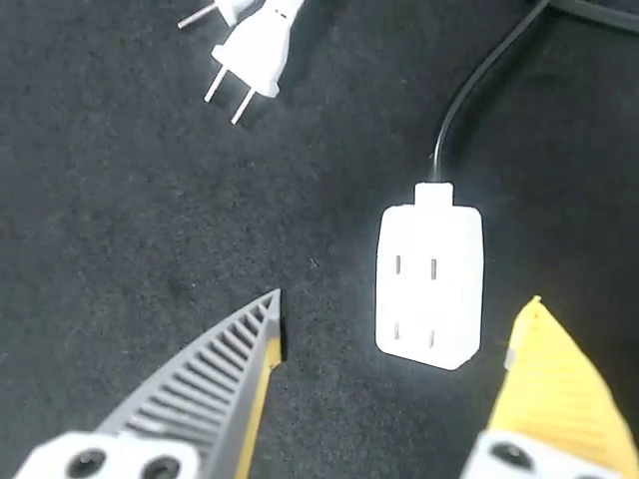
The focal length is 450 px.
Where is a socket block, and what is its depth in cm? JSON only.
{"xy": [429, 289], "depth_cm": 14.3}
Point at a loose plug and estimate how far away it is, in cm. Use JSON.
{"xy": [255, 55], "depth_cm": 15.0}
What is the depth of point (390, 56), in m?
0.16
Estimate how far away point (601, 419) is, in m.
0.08
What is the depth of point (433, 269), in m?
0.14
